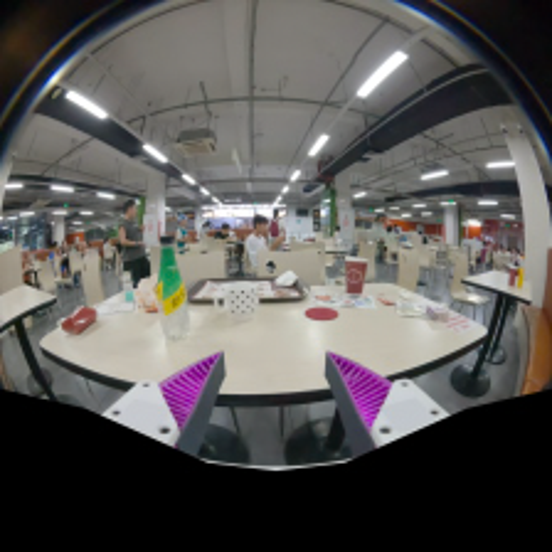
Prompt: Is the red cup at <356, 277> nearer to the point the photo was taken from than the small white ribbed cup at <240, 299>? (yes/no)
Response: No.

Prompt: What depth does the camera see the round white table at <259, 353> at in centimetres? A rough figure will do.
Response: 37

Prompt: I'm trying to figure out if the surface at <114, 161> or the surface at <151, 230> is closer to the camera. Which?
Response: surface at <114, 161>

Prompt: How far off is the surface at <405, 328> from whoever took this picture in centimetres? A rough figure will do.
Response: 44

